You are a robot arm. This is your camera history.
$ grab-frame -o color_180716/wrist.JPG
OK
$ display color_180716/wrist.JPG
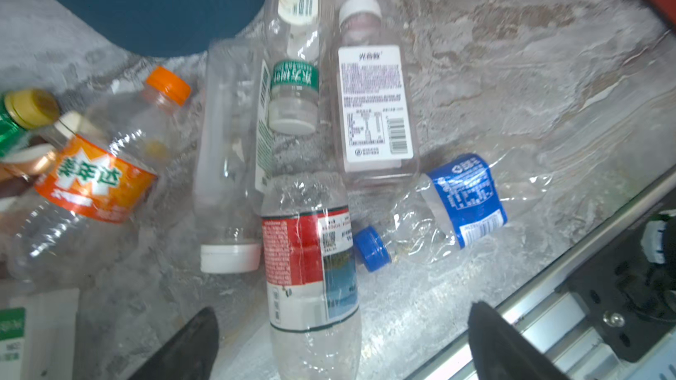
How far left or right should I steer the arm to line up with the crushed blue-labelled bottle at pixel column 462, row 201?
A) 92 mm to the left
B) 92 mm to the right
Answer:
B)
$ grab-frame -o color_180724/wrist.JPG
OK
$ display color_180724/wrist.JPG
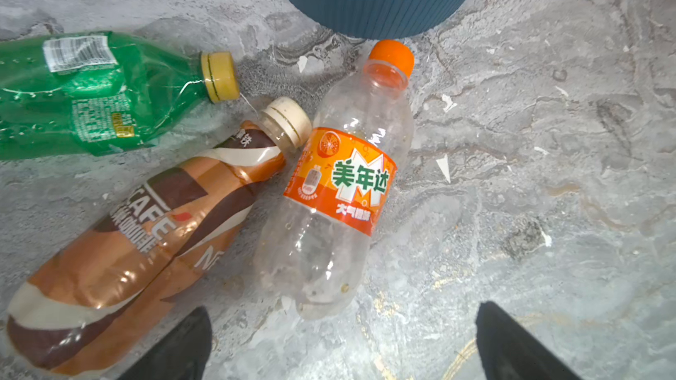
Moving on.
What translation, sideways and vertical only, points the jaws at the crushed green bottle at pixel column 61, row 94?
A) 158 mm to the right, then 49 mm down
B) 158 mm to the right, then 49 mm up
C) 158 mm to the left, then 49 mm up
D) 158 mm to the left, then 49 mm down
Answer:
C)
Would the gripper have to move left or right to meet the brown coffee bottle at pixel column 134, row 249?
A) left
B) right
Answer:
A)
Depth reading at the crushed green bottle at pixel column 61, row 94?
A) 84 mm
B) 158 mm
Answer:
B)
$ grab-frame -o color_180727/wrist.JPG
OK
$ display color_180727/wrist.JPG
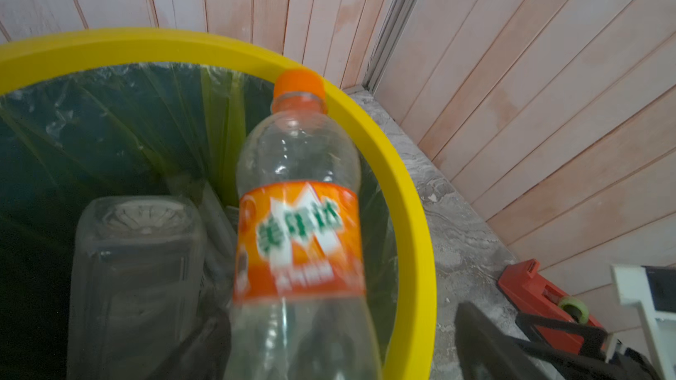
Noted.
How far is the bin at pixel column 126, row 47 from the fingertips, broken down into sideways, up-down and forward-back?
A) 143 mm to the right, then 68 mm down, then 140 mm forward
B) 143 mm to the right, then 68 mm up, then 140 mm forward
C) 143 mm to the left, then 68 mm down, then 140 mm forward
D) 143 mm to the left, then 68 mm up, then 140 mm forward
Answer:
D)
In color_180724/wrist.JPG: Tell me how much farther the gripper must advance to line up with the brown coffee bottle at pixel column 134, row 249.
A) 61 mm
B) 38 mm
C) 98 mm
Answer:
B)
